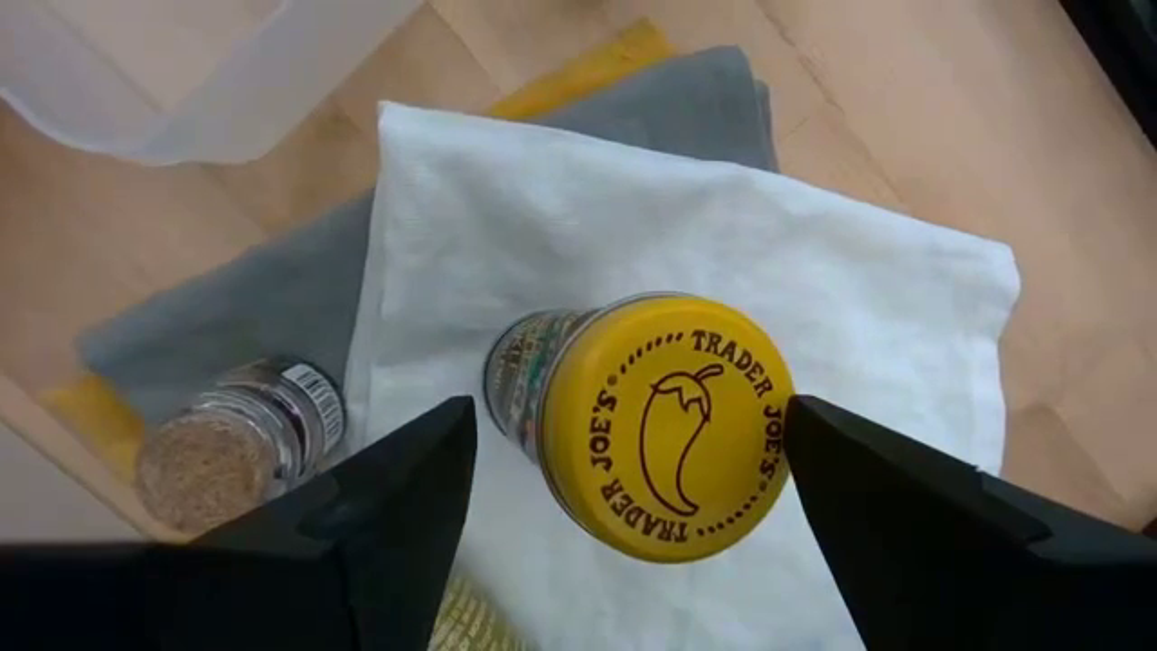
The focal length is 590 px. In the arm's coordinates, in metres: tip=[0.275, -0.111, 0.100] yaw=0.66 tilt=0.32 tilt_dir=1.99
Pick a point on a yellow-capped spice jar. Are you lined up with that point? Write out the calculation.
Yellow-capped spice jar: pixel (678, 425)
Spot straight below the gripper: (633, 427)
Offset right in the image ~ 0.005 m
Offset up in the image ~ 0.003 m
Image right, in the arm's axes = (cos(yaw), sin(yaw)) = (cos(0.66), sin(0.66)) = (0.790, 0.613)
Image up, in the arm's axes = (-sin(yaw), cos(yaw)) = (-0.613, 0.790)
Move = offset right * image right + offset up * image up = 0.005 * (0.790, 0.613) + 0.003 * (-0.613, 0.790) = (0.002, 0.005) m
Goal = tip + move = (0.275, -0.111) + (0.002, 0.005) = (0.277, -0.106) m
Length of the move = sqrt(0.002**2 + 0.005**2) = 0.005 m
Lined up (within 0.02 m)? 0.005 < 0.02, so yes
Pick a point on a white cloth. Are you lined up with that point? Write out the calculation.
White cloth: pixel (541, 199)
Spot straight below the gripper: (633, 427)
Offset right in the image ~ -0.015 m
Offset up in the image ~ 0.055 m
Image right, in the arm's axes = (cos(yaw), sin(yaw)) = (cos(0.66), sin(0.66)) = (0.790, 0.613)
Image up, in the arm's axes = (-sin(yaw), cos(yaw)) = (-0.613, 0.790)
Move = offset right * image right + offset up * image up = -0.015 * (0.790, 0.613) + 0.055 * (-0.613, 0.790) = (-0.046, 0.034) m
Goal = tip + move = (0.275, -0.111) + (-0.046, 0.034) = (0.229, -0.077) m
Length of the move = sqrt((-0.046)**2 + 0.034**2) = 0.057 m
Lined up (within 0.02 m)? 0.057 >= 0.02, so no
